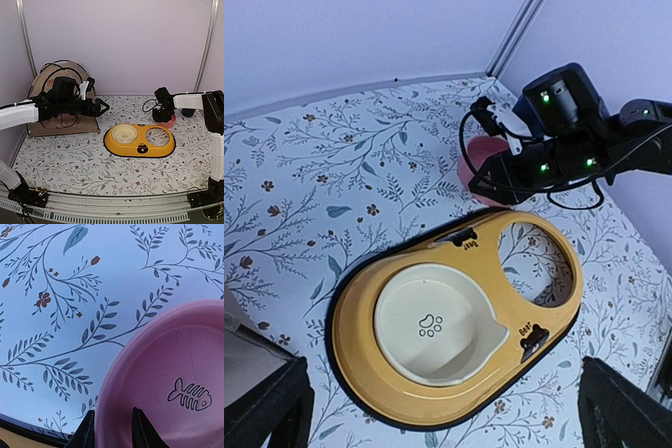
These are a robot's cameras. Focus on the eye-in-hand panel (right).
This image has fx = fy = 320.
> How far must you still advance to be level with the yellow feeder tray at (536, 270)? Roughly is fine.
Approx. 31 cm.
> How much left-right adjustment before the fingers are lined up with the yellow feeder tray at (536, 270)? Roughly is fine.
13 cm to the right.
